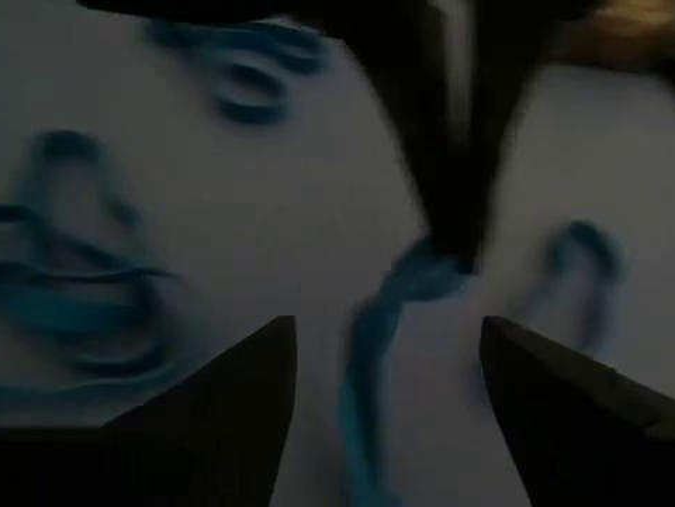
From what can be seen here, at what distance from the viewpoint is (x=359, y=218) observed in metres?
0.282

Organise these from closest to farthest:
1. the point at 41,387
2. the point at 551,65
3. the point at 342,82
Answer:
the point at 41,387 < the point at 342,82 < the point at 551,65

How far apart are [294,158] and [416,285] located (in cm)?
19.5

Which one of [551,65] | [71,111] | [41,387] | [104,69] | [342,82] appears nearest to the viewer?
[41,387]

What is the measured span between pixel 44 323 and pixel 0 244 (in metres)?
0.059

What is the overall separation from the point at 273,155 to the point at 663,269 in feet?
0.903

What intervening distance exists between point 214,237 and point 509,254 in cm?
17.9

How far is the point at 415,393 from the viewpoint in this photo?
21.4 centimetres

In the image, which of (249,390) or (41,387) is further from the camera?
(41,387)

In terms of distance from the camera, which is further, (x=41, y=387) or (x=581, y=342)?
(x=581, y=342)

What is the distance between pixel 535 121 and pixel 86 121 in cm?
35.1

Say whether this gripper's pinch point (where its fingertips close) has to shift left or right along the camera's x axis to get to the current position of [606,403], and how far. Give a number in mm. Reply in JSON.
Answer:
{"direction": "right", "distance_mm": 25}

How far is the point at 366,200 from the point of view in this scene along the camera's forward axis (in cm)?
29.4

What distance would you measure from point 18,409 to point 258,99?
0.809 feet

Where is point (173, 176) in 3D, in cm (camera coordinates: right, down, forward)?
(-9.8, -4.6, 27.6)

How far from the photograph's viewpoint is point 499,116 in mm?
106

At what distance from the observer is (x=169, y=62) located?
13.75 inches

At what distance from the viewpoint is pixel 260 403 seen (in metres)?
0.076

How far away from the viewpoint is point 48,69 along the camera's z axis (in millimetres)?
318

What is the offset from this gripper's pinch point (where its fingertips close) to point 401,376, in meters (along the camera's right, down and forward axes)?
(0.017, 0.039, 0.109)

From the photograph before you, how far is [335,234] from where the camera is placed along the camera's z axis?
0.270 meters

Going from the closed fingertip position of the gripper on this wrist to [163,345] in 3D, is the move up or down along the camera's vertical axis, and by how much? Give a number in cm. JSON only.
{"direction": "down", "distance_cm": 2.2}

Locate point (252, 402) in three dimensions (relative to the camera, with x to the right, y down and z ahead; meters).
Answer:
(-0.013, 0.023, 0.071)

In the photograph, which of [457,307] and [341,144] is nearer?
[457,307]

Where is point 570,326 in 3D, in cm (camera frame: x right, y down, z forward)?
(13.3, 4.1, 25.8)

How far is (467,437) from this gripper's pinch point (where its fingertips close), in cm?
12.4

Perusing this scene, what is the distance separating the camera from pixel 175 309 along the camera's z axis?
219mm
